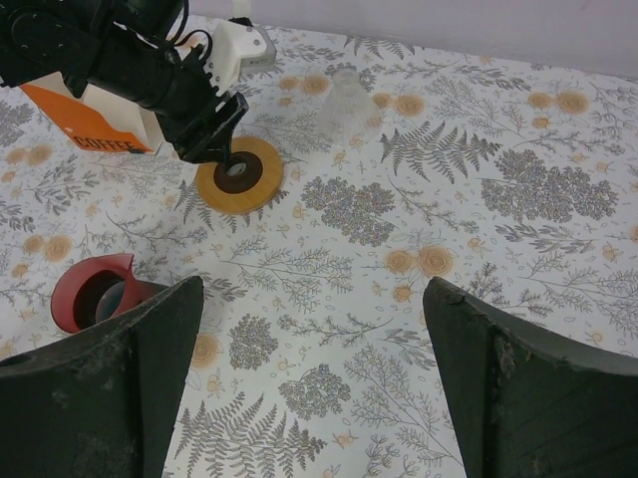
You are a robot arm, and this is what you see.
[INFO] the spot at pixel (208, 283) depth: 48 centimeters
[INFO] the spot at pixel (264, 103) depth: 59 centimeters
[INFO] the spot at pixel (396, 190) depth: 50 centimeters
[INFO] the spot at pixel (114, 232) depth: 53 centimeters
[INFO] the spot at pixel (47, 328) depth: 48 centimeters
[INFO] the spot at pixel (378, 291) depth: 45 centimeters
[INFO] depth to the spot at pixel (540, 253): 44 centimeters
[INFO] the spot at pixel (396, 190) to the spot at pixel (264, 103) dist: 25 centimeters
